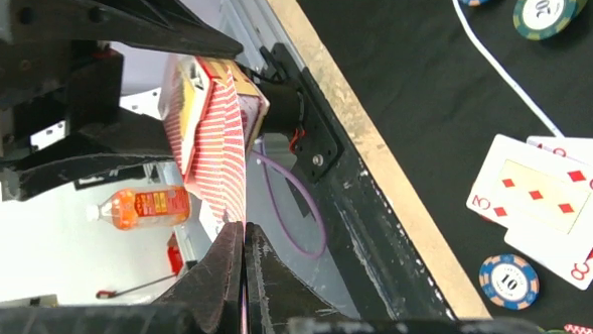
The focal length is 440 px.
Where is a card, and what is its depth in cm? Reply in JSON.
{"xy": [530, 195], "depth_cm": 31.9}
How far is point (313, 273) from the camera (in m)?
0.562
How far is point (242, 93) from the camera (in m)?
0.207
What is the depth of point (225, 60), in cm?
23.9
